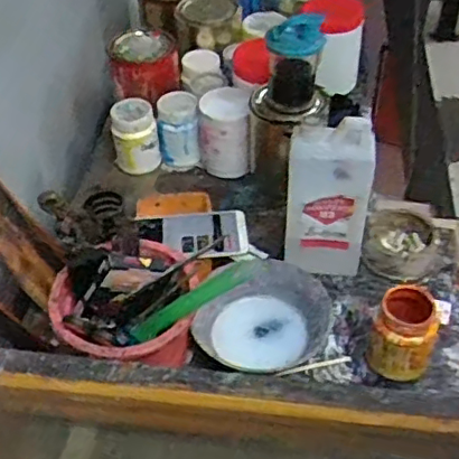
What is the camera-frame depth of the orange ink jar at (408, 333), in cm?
72.1
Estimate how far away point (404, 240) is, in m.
0.839
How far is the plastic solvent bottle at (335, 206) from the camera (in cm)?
79.9
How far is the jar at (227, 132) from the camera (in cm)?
100.2
